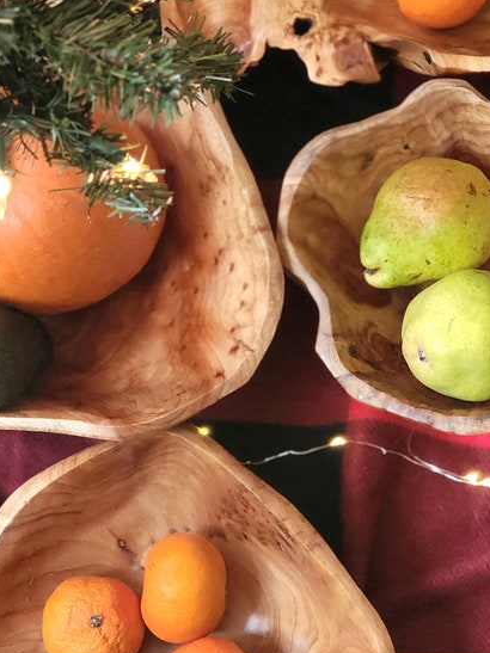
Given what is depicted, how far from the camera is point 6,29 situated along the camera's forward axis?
496 mm

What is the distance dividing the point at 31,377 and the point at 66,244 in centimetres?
12

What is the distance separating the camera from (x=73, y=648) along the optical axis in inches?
29.2

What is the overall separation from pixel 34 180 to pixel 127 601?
1.12 ft

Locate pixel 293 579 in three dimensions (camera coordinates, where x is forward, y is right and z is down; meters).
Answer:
(0.78, 0.04, 0.20)

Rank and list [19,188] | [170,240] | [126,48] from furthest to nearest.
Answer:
[170,240] > [19,188] > [126,48]

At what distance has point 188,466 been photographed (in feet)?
2.62

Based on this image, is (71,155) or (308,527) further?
(308,527)

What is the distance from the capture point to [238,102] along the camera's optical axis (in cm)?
91

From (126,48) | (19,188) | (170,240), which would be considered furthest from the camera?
(170,240)

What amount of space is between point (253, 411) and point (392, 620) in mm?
216

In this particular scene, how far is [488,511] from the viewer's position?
2.74 feet

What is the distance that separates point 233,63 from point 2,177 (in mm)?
165

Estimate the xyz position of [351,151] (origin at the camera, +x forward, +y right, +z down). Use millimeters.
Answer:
(788, 91, -149)

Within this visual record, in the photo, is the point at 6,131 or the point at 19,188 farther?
the point at 19,188

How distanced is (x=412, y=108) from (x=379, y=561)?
40 cm

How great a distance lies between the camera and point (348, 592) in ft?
2.47

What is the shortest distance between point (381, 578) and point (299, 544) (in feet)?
0.39

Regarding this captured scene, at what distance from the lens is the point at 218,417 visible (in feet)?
2.91

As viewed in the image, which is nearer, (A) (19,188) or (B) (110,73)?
(B) (110,73)

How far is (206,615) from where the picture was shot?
2.47 feet

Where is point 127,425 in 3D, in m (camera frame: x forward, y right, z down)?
(0.71, -0.09, 0.07)

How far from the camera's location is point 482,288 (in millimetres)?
709
